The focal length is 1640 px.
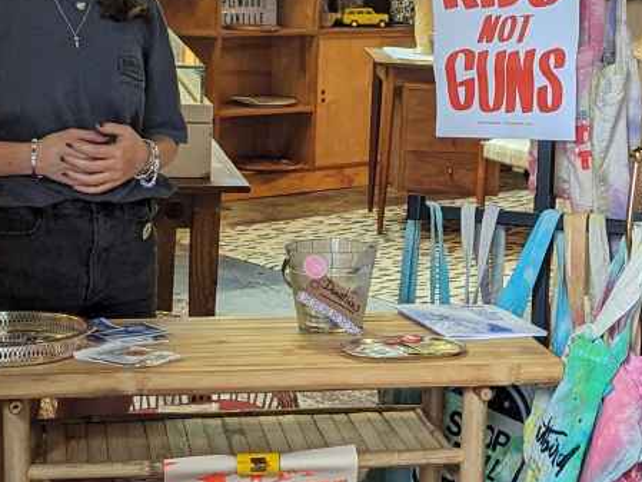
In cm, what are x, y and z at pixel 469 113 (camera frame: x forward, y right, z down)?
(244, 22, -19)

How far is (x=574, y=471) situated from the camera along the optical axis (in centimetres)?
229

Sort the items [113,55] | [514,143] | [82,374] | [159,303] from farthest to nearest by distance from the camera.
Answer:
[514,143], [159,303], [113,55], [82,374]

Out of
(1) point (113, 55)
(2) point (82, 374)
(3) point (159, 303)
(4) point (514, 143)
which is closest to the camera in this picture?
(2) point (82, 374)

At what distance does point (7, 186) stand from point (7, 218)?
0.05 meters

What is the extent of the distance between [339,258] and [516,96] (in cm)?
36

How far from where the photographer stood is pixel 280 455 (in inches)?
88.9

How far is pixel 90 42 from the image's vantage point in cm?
249

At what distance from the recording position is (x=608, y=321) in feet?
7.54

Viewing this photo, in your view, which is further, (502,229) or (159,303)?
(159,303)

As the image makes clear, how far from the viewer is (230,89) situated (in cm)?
783

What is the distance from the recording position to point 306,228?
23.0 feet

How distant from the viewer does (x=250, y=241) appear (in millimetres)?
6751

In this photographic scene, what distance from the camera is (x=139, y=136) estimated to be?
2.53 metres

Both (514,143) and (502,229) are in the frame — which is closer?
(502,229)

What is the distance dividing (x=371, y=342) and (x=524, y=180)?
247 inches

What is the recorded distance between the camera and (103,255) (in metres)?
2.52

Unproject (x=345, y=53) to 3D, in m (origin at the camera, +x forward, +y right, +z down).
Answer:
(7.89, 0.12, -0.90)

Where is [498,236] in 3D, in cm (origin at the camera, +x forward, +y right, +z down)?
(255, 28, -1)

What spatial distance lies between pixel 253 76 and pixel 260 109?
424mm

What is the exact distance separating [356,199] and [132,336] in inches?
215

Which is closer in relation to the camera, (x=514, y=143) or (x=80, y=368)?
(x=80, y=368)

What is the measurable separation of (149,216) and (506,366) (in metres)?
0.65
